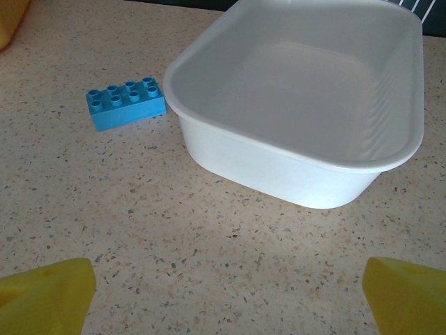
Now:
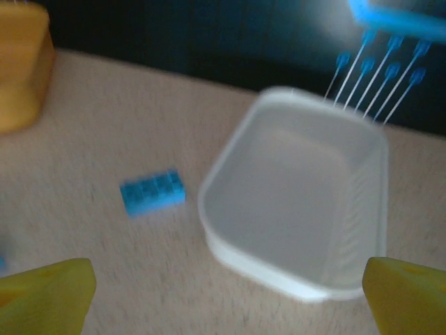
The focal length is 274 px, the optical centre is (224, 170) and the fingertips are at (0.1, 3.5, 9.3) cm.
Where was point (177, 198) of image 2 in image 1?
[155, 106]
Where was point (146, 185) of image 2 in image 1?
[117, 93]
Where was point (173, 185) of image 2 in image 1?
[149, 91]
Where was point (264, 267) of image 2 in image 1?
[259, 142]
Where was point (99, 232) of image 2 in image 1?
[62, 146]
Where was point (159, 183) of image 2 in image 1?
[133, 90]
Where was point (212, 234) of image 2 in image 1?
[184, 116]
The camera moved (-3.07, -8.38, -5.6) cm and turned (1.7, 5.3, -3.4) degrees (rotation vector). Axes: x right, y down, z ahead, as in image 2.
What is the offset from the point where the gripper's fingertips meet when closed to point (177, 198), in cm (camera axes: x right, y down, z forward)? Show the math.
In image 1: (155, 106)
Lens distortion: small
Without the rotation = (155, 106) rotated by (-1.7, -5.3, 3.4) degrees = (132, 108)
Disparity in y = 108 - 198 = -90 px
Pixels from centre = 108 - 170 = -62 px
Depth = (focal length * move down - pixels from centre * move ahead) / disparity = (274 * (-8.38) - (-62) * (-5.6)) / (-90) = (-2296.12 - 347.2) / (-90) = -2643.32 / (-90) = 29.4 cm
Right of the camera = (x - centre x) * depth / focal length = (177 - 224) * 29.4 / 274 = -5.0 cm
Down from the camera = (y - centre y) * depth / focal length = (198 - 170) * 29.4 / 274 = 3.0 cm
From the fingertips = (right, down, depth) - fingertips = (-5.0, 3.0, 29.4) - (0.1, 3.5, 9.3) = (-5.1, -0.5, 20.1) cm
Is that point where the fingertips would close? no
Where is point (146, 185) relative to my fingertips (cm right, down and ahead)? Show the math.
In image 1: (117, 93)
Lens distortion: small
Without the rotation = (117, 93) rotated by (-1.7, -5.3, 3.4) degrees = (92, 92)
Disparity in y = 92 - 185 = -93 px
Pixels from centre = 92 - 170 = -78 px
Depth = (focal length * move down - pixels from centre * move ahead) / disparity = (274 * (-8.38) - (-78) * (-5.6)) / (-93) = (-2296.12 - 436.8) / (-93) = -2732.92 / (-93) = 29.4 cm
Right of the camera = (x - centre x) * depth / focal length = (146 - 224) * 29.4 / 274 = -8.4 cm
Down from the camera = (y - centre y) * depth / focal length = (185 - 170) * 29.4 / 274 = 1.6 cm
From the fingertips = (right, down, depth) - fingertips = (-8.4, 1.6, 29.4) - (0.1, 3.5, 9.3) = (-8.5, -1.9, 20.1) cm
Is that point where the fingertips would close? no
